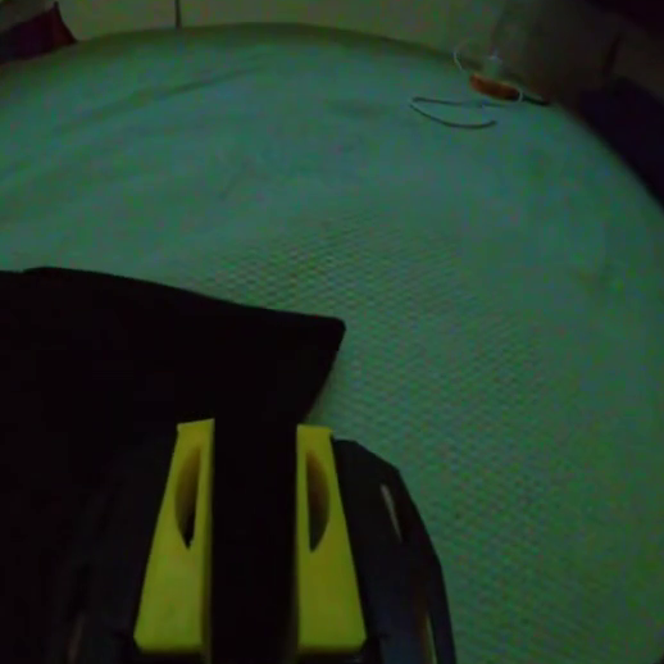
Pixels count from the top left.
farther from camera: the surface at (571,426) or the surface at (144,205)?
the surface at (144,205)
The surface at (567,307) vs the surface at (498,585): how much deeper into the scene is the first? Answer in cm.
16.8 cm
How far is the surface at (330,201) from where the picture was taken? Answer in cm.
36.9 cm
